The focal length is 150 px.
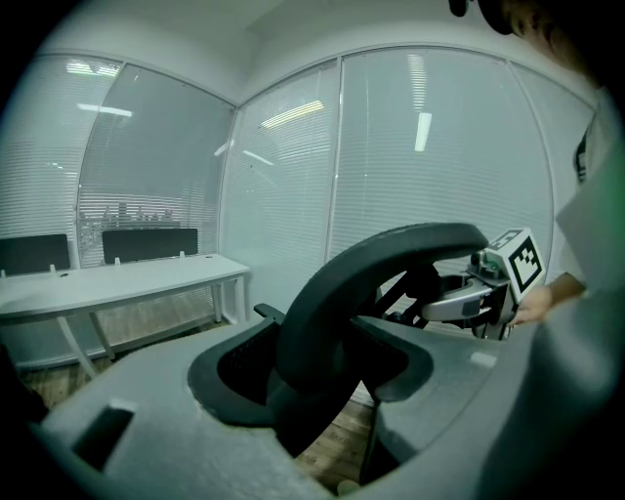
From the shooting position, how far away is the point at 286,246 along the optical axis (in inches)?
37.10

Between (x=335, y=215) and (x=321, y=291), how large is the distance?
0.733 metres

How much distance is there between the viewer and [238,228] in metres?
1.183

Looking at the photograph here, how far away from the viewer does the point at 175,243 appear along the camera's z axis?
0.994 meters

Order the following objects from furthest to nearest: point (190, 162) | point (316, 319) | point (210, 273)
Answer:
1. point (190, 162)
2. point (210, 273)
3. point (316, 319)

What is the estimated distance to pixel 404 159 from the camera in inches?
22.77

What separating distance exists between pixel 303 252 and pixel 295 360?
81.0cm

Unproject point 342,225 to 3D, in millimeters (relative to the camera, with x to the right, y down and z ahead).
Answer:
(153, -119, 758)

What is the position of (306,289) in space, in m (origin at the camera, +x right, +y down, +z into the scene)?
(-0.004, 0.023, 0.081)

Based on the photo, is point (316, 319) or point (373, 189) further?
point (373, 189)

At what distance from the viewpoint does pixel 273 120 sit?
940mm

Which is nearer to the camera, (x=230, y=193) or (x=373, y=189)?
(x=373, y=189)

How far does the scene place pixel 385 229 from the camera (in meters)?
0.656

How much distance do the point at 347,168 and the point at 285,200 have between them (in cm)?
42.9

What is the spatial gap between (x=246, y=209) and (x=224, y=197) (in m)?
0.426

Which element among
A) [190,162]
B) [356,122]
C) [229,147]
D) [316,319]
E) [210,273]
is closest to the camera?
[316,319]

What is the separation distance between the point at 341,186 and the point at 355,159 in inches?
6.41

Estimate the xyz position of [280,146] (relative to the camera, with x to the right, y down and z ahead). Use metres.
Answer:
(-0.230, -0.718, 0.916)

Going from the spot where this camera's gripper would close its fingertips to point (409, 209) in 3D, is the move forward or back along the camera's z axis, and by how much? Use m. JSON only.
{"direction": "forward", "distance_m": 0.485}

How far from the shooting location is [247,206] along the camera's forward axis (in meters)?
1.110

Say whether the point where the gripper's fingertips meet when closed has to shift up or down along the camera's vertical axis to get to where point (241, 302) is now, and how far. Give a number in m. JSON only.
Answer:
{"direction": "down", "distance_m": 0.385}

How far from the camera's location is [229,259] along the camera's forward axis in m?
1.236

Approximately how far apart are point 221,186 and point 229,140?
0.524m

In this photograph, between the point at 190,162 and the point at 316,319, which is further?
the point at 190,162

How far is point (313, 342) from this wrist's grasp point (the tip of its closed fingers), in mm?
34

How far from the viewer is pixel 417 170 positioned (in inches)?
21.93

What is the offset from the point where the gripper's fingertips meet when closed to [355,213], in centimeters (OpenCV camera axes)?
(20.9, -22.8, 60.9)
